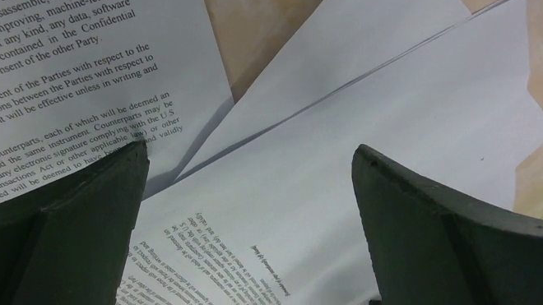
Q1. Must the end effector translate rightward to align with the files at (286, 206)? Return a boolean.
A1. true

